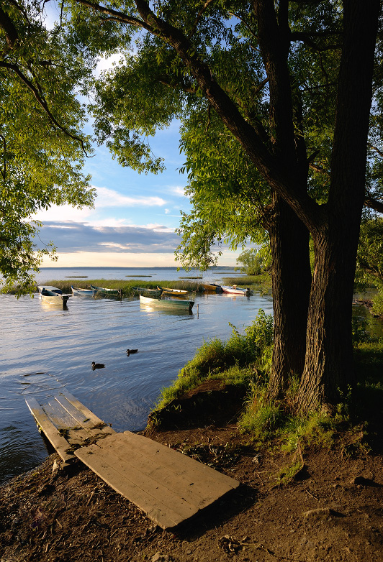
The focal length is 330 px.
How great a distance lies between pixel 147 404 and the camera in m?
9.78

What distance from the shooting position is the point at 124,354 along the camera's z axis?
53.1 ft

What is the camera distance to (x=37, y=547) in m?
3.63

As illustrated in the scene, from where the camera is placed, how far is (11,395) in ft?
35.8

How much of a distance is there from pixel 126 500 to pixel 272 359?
133 inches

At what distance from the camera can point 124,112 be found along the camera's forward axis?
8.85 m

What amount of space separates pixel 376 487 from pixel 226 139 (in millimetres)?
5714

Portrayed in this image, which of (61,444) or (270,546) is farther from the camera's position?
(61,444)

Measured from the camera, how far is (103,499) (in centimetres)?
418

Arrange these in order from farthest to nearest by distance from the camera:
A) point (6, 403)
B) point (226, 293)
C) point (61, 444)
point (226, 293), point (6, 403), point (61, 444)

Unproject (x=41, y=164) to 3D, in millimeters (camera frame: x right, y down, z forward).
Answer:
(-3974, -3078, 8703)

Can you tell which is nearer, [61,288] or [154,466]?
[154,466]

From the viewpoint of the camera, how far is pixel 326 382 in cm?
492

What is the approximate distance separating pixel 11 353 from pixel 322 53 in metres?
18.0

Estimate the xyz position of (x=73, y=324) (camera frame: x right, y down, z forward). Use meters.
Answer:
(-9.23, 3.41, 25.77)

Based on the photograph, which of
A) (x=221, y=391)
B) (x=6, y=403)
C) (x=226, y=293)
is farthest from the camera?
(x=226, y=293)

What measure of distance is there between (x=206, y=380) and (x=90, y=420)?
2.86 m

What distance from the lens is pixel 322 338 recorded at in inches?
195

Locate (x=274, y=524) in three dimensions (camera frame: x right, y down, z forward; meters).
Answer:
(0.83, 2.43, 3.27)

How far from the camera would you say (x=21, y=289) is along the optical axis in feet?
24.6

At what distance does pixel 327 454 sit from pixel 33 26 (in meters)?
9.08

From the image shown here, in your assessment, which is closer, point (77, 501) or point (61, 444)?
point (77, 501)

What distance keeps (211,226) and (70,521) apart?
5474 millimetres
